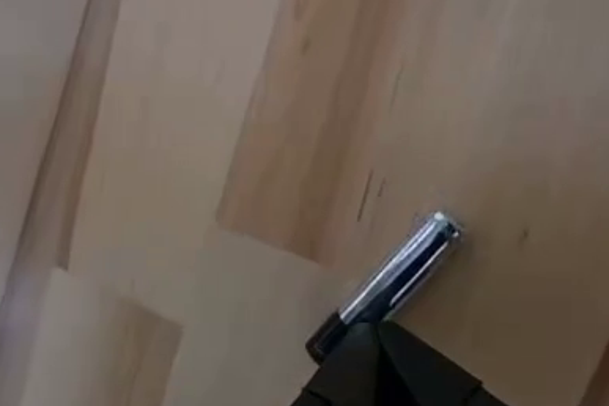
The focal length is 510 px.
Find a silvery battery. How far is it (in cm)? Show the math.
Position in the image: (402, 269)
Edges: (316, 362), (454, 219)
Size in pixels = sqrt((454 - 316)^2 + (362 - 219)^2) = 199 px
True size: about 4.6 cm
Distance from the camera = focal length * true size / size in pixels = 510 * 4.6 / 199 = 11.8 cm
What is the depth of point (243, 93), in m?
0.122
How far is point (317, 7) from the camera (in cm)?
11.5
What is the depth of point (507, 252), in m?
0.107
